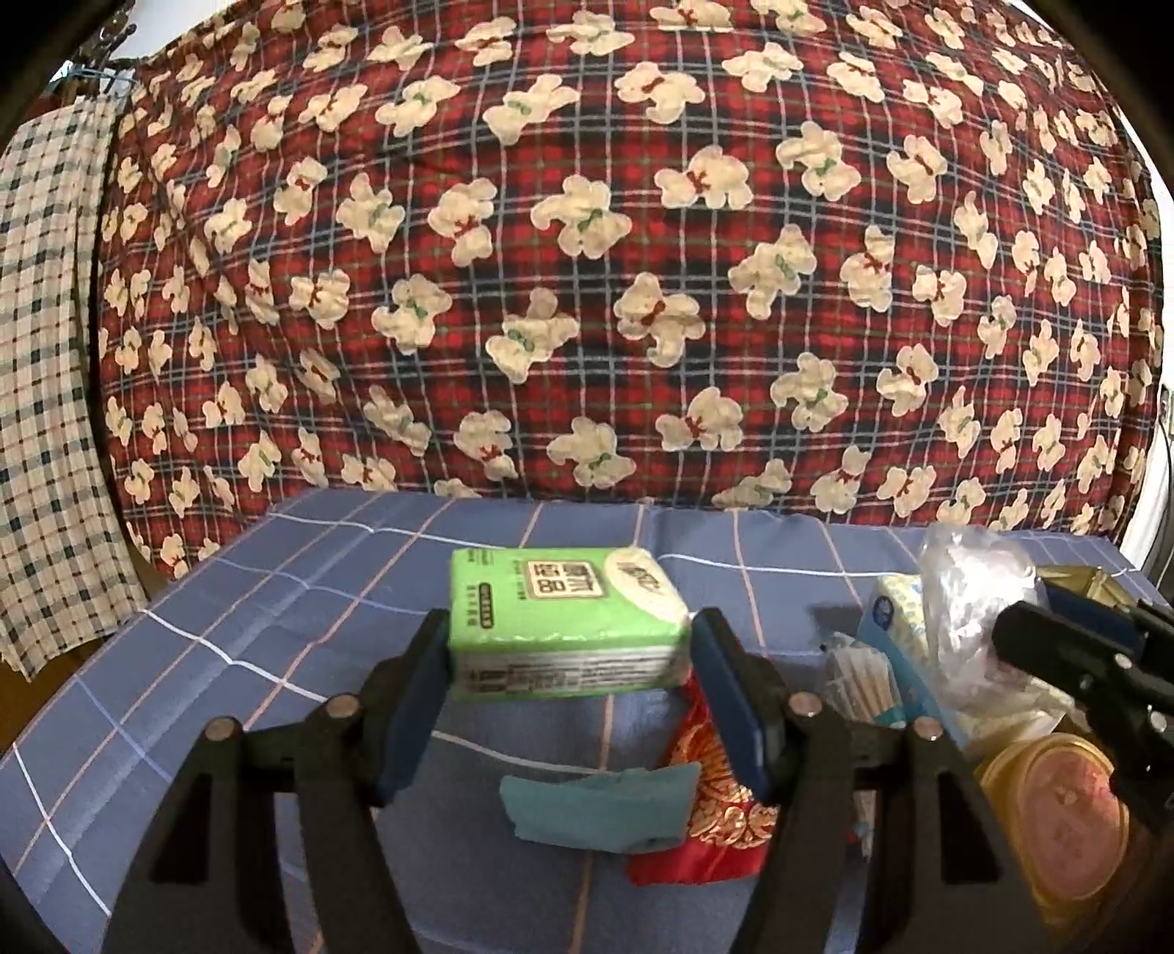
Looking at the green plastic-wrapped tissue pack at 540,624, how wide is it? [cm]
I'd estimate 6.2 cm.

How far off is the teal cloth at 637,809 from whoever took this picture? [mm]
122 mm or so.

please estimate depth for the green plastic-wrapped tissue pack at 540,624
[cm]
11.0 cm or so.

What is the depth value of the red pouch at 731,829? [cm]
I'd say 11.9 cm.

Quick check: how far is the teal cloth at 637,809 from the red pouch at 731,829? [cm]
My estimate is 3.7 cm.

